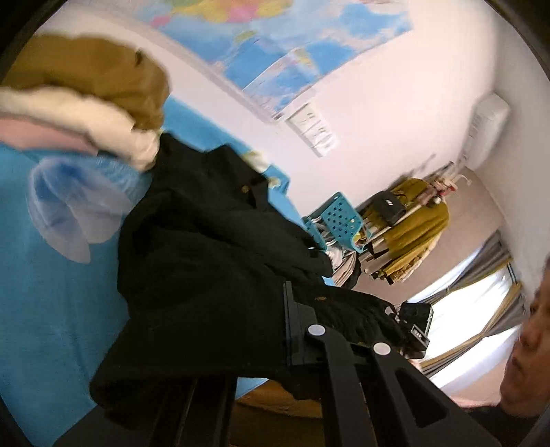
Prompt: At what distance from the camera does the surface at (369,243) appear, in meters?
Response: 1.285

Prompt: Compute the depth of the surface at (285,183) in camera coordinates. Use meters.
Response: 0.790

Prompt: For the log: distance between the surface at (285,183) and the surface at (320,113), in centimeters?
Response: 30.2

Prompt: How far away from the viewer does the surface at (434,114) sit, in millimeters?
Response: 733

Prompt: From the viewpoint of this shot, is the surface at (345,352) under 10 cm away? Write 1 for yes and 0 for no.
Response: 1

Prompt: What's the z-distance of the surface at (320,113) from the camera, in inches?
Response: 22.6

